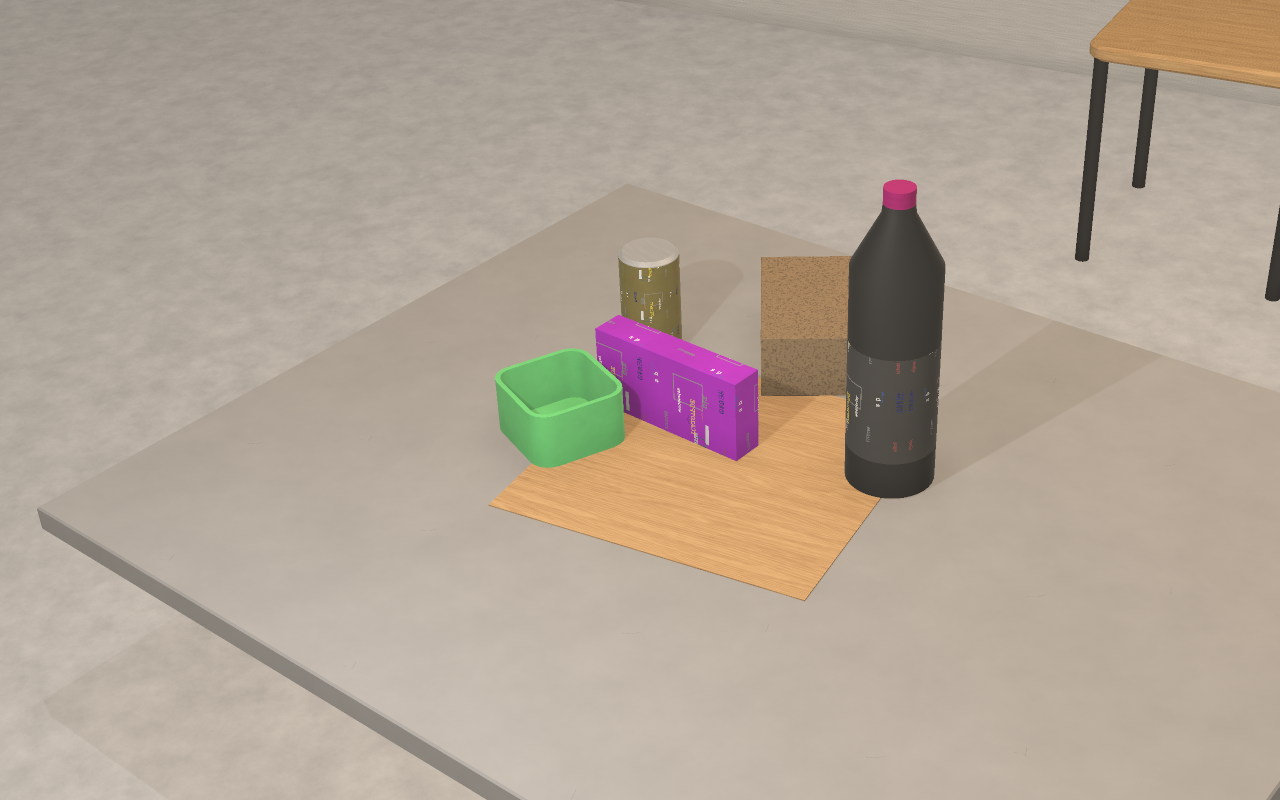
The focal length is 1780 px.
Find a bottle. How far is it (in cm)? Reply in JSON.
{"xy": [894, 351], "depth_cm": 163.7}
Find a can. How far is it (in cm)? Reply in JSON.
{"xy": [651, 284], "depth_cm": 190.9}
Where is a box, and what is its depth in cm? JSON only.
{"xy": [804, 325], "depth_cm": 187.3}
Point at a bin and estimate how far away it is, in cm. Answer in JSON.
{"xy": [556, 393], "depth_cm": 189.0}
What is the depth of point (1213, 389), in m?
1.868
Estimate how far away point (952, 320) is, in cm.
201.3
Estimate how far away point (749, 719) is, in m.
1.471
